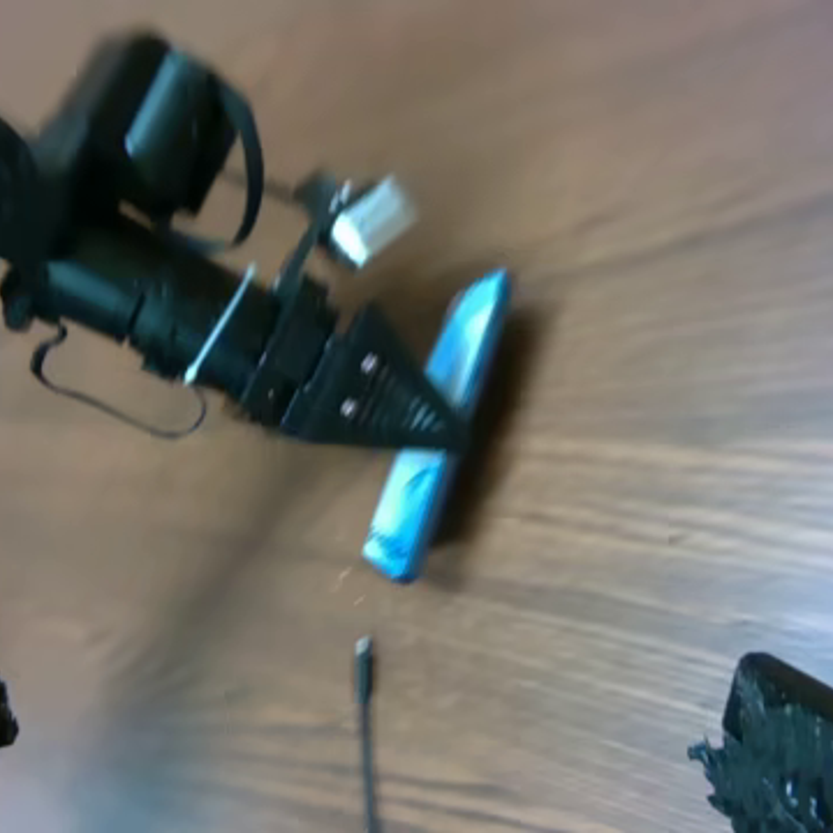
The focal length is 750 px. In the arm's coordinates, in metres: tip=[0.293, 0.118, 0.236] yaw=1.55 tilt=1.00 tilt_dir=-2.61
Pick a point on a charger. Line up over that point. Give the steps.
Charger: pixel (366, 693)
Where the gripper would land: (789, 701)
Error right in the image: about -0.203 m
Error up in the image: about 0.004 m
Image right, in the arm's axes = (cos(yaw), sin(yaw)) = (cos(1.55), sin(1.55)) = (0.021, 1.000)
Image up, in the arm's axes = (-sin(yaw), cos(yaw)) = (-1.000, 0.021)
Move = error right * image right + error up * image up = -0.203 * (0.021, 1.000) + 0.004 * (-1.000, 0.021) = (-0.008, -0.203) m
Goal = tip + move = (0.293, 0.118) + (-0.008, -0.203) = (0.285, -0.085) m
Distance to move = sqrt((-0.008)^2 + (-0.203)^2) = 0.203 m
Lined up already (within 0.02 m)? 0.203 >= 0.02, so no
